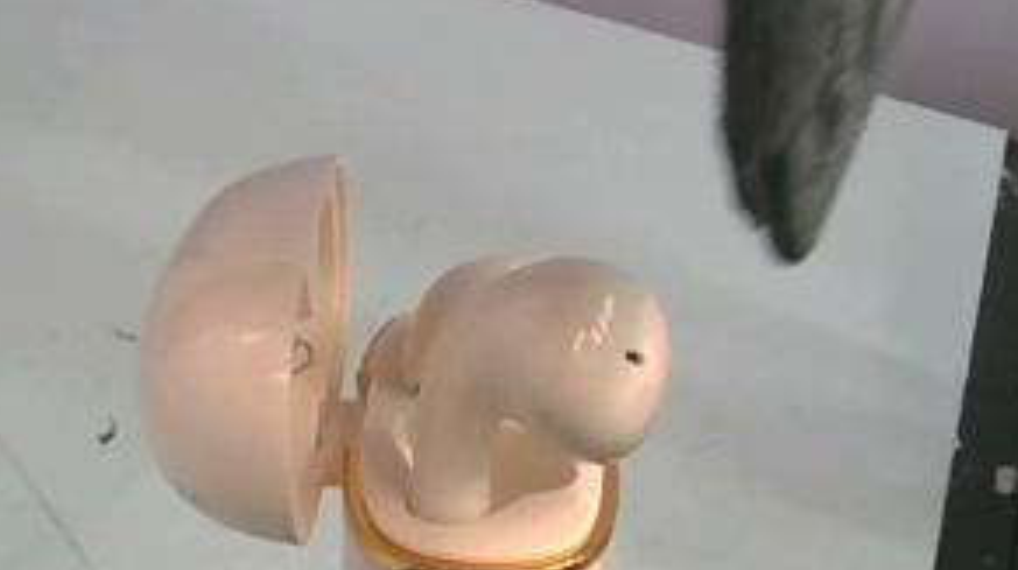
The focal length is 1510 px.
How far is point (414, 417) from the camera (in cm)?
11.6
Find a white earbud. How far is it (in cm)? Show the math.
Location: (540, 337)
Edge pixels: (418, 391), (662, 391)
Size in the image = 662 − 418 = 244 px
Real size ≈ 1.9 cm
Distance from the camera = focal length × real size ÷ size in the image = 1510 × 1.9 ÷ 244 = 11.8 cm
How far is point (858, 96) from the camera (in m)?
0.091
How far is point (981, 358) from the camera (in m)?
0.563
